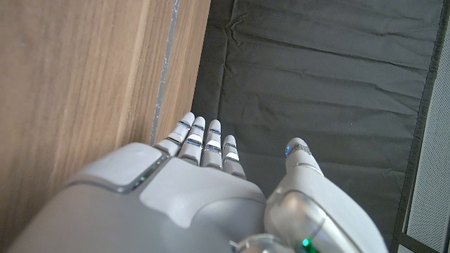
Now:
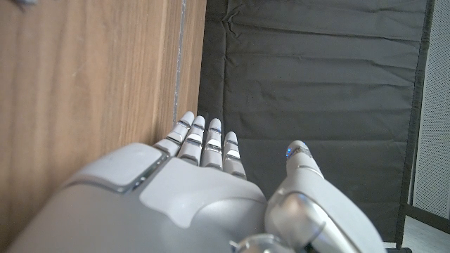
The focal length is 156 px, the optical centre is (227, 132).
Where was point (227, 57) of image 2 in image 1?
[226, 65]
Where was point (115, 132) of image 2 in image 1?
[43, 170]
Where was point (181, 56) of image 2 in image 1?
[168, 65]
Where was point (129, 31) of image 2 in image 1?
[77, 46]
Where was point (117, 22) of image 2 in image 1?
[53, 36]
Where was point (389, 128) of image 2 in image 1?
[388, 156]
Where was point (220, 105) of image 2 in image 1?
[215, 115]
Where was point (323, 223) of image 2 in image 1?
on the gripper
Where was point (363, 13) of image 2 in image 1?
[370, 35]
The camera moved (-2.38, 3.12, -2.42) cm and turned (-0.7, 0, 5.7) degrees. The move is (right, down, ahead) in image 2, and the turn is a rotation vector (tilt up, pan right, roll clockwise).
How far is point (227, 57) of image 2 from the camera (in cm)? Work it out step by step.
In image 1: (226, 65)
Lens distortion: small, but non-square pixels can throw off triangulation
Estimated depth ≈ 57.3 cm
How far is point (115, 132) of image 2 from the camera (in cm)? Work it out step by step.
In image 1: (43, 170)
Lens distortion: small
Without the rotation = (43, 170) rotated by (0.7, 0, -5.7) degrees = (48, 186)
Parallax in x = 48 − 115 = -67 px
Pixels from centre = 48 − 227 = -179 px
Depth = (focal length × move right − pixels from centre × move ahead) ÷ parallax = (156 × (-2.38) − (-179) × (-2.42)) ÷ (-67) = (-371.28 − 433.18) ÷ (-67) = -804.46 ÷ (-67) = 12.0 cm
